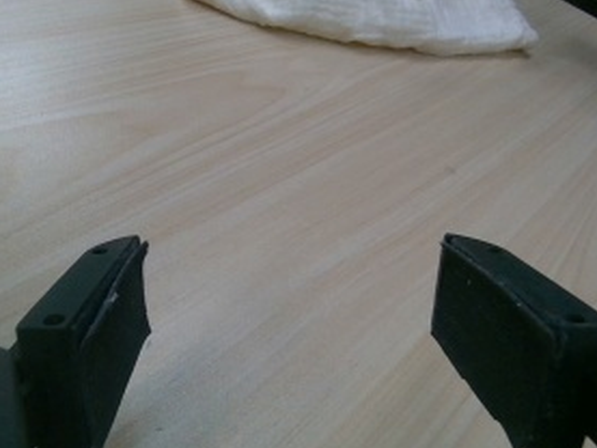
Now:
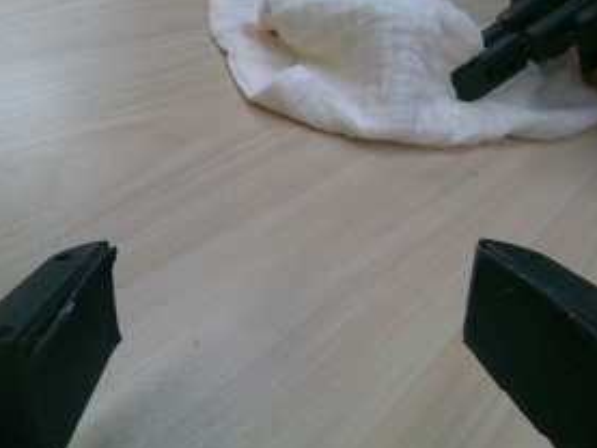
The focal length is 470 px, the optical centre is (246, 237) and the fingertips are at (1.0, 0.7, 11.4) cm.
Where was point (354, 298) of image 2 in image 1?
[320, 297]
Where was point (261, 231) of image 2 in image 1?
[228, 226]
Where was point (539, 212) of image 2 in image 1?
[517, 211]
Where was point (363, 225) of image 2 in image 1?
[333, 222]
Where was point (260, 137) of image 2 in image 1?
[232, 130]
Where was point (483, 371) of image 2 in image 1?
[448, 361]
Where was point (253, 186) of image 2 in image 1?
[222, 179]
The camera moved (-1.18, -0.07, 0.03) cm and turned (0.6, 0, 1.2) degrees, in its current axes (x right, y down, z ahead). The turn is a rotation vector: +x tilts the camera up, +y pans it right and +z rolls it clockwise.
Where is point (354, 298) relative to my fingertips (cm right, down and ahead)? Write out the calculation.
In image 1: (320, 297)
Lens distortion: small
Without the rotation = (320, 297) rotated by (-0.6, 0, -1.2) degrees = (321, 300)
Parallax in x = 321 - 354 = -33 px
Pixels from centre = 321 - 246 = 75 px
Depth = (focal length × move right - pixels from centre × move ahead) / parallax = (470 × (-1.18) - 75 × 0.03) / (-33) = (-554.6 - 2.25) / (-33) = -556.85 / (-33) = 16.9 cm
Right of the camera = (x - centre x) × depth / focal length = (354 - 246) × 16.9 / 470 = 3.9 cm
Down from the camera = (y - centre y) × depth / focal length = (298 - 237) × 16.9 / 470 = 2.2 cm
Offset = (right, down, depth) - fingertips = (3.9, 2.2, 16.9) - (1.0, 0.7, 11.4) = (2.9, 1.5, 5.5) cm
If I closed now, would that point be between the fingertips? no
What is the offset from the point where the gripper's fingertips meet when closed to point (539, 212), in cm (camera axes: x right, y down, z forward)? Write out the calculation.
In image 1: (517, 211)
Lens distortion: small
Without the rotation = (517, 211) rotated by (-0.6, 0, -1.2) degrees = (516, 210)
Parallax in x = 516 - 539 = -23 px
Pixels from centre = 516 - 246 = 270 px
Depth = (focal length × move right - pixels from centre × move ahead) / parallax = (470 × (-1.18) - 270 × 0.03) / (-23) = (-554.6 - 8.1) / (-23) = -562.7 / (-23) = 24.5 cm
Right of the camera ≈ 15.5 cm
Down from the camera ≈ -1.3 cm
Offset = (right, down, depth) - fingertips = (15.5, -1.3, 24.5) - (1.0, 0.7, 11.4) = (14.5, -2.0, 13.1) cm
If I closed now, would that point be between the fingertips? no
